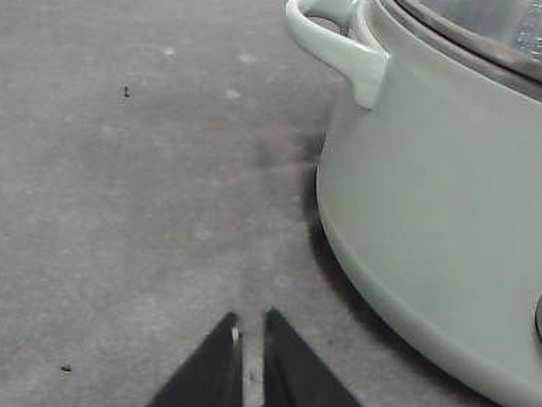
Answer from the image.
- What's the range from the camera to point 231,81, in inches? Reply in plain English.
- From the lens, point 231,81 is about 19.6 inches away.
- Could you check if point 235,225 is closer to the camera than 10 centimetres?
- nope
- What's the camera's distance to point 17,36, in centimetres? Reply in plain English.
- From where the picture was taken, point 17,36 is about 50.7 centimetres away.
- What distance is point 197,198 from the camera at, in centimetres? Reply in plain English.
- Along the camera's viewing axis, point 197,198 is 36.3 centimetres out.
